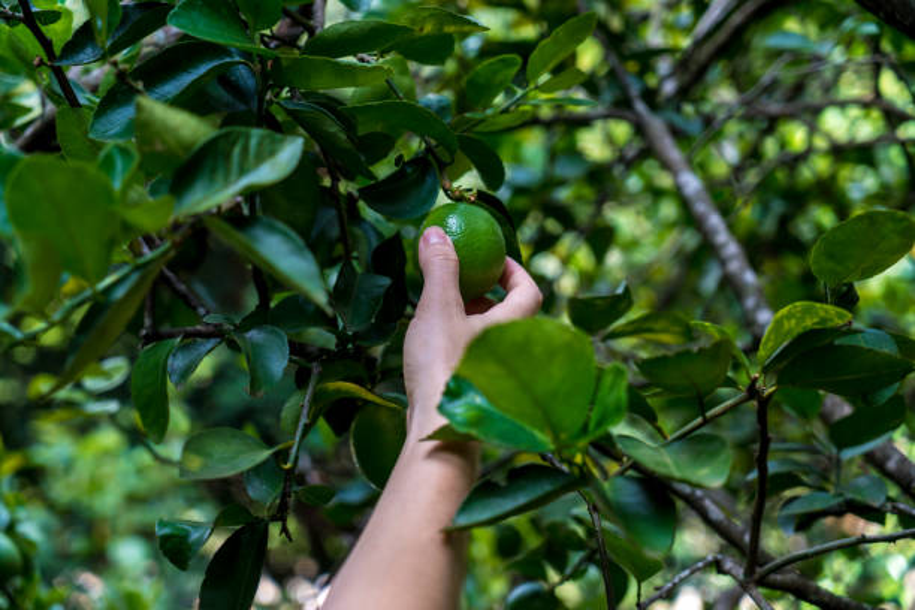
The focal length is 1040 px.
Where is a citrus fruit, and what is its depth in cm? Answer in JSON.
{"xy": [471, 244], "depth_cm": 61.2}
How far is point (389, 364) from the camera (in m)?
0.69
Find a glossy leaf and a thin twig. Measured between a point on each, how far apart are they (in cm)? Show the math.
Glossy leaf: at (159, 84), depth ≈ 57.1 cm
Thin twig: at (760, 486), depth ≈ 58.4 cm
Offset in the image plane ≈ 40.2 cm
Depth offset = 58.4 - 57.1 = 1.3 cm
Distance = √(offset in the image plane² + depth offset²) = √(40.2² + 1.3²) = 40.2 cm
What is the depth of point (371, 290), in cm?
62.1
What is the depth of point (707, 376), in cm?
57.0
